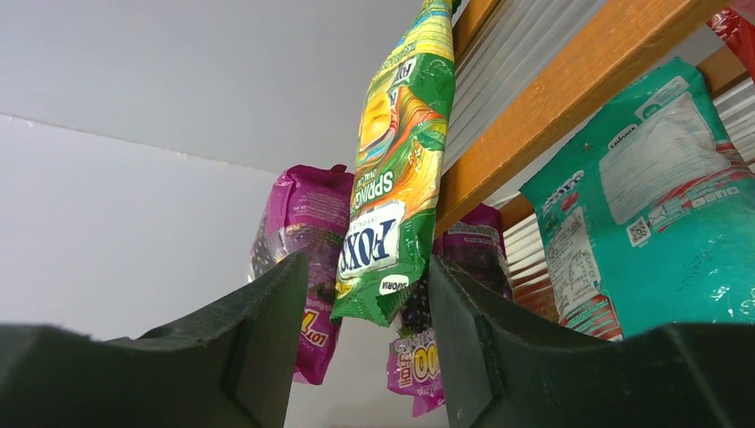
- whats the distance gripper tips -> the bag at (x=305, y=218)
Give it in m. Just the number.
= 0.133
